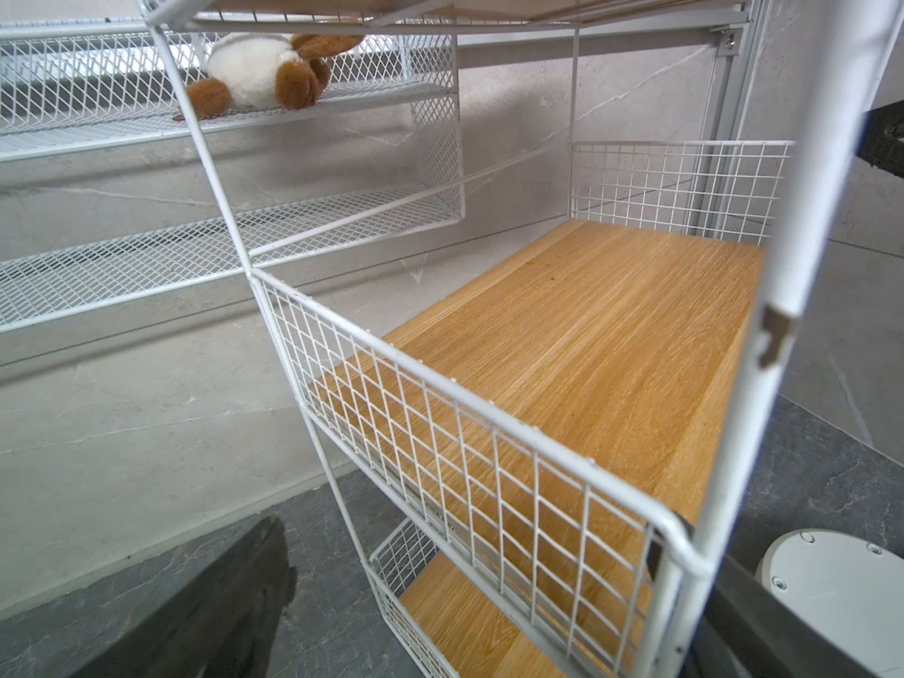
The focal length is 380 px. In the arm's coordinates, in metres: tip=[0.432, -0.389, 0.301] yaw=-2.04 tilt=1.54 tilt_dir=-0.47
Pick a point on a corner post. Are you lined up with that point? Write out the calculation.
Corner post: pixel (795, 235)
Where the gripper would land if lowered straight down: (478, 622)
Error right in the picture ≈ 0.044 m
Error up in the picture ≈ -0.018 m (measured parallel to the ground, though from here the point appears above the landing spot)
Picture right, in the arm's axes = (cos(yaw), sin(yaw)) = (cos(-2.04), sin(-2.04)) = (-0.452, -0.892)
Picture up, in the arm's axes = (-sin(yaw), cos(yaw)) = (0.892, -0.452)
Move = error right × picture right + error up × picture up = 0.044 × (-0.452, -0.892) + (-0.018) × (0.892, -0.452) = (-0.036, -0.031) m
New position = tip + move = (0.432, -0.389) + (-0.036, -0.031) = (0.396, -0.420) m
Length of the move = √((-0.036)² + (-0.031)²) = 0.048 m
Lined up (within 0.02 m)? 0.048 ≥ 0.02, so no
